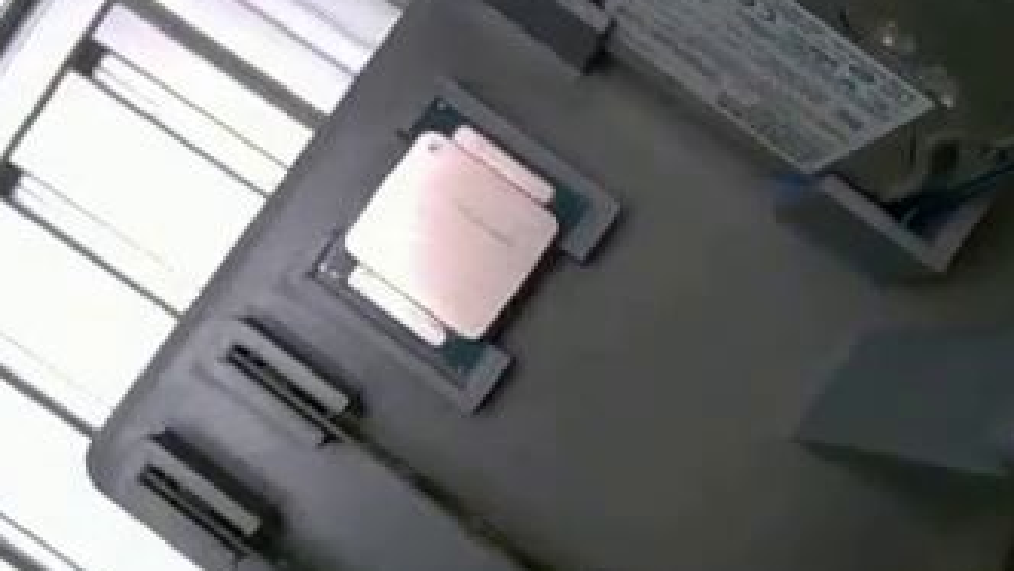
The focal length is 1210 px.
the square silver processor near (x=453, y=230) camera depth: 12 inches
